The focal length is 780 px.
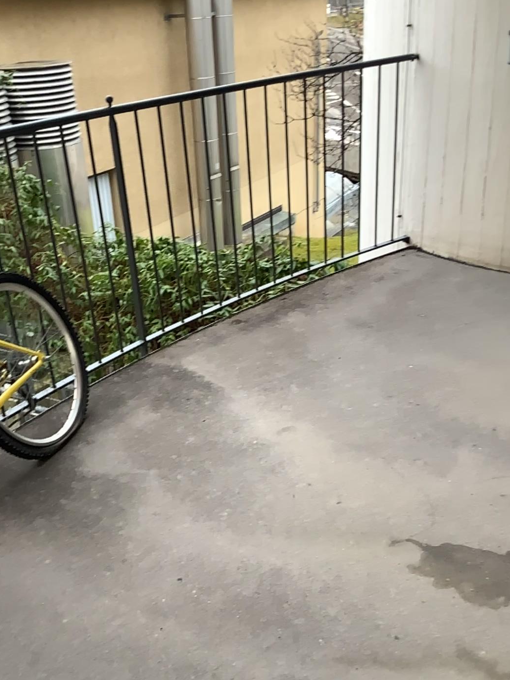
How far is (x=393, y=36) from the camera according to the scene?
14.0 feet

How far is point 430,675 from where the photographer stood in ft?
5.64

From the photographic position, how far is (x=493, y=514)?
224 centimetres

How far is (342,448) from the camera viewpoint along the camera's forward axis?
2.60m

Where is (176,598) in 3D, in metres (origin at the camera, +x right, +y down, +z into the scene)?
(-0.20, 0.66, 1.96)

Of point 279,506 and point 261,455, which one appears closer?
point 279,506

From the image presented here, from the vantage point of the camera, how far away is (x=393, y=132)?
436 centimetres

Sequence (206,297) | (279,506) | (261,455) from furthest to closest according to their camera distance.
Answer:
(206,297) > (261,455) > (279,506)

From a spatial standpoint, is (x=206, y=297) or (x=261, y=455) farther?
(x=206, y=297)

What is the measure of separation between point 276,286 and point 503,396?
4.65ft

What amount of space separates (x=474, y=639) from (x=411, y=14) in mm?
3284

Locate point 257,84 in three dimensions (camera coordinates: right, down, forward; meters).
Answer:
(0.01, -1.17, 3.59)

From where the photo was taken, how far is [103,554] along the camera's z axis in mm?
2124

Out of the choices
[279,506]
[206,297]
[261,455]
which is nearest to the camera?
[279,506]

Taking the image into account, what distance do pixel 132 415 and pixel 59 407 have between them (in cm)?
27

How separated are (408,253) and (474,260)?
1.42 feet

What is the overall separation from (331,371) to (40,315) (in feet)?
3.77

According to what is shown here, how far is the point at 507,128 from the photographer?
382cm

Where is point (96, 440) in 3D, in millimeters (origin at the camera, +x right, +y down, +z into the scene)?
(-550, 349, 2674)

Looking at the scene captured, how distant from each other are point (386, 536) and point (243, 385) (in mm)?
1023

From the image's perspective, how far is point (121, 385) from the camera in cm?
303

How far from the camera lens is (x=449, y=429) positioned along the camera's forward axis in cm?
269
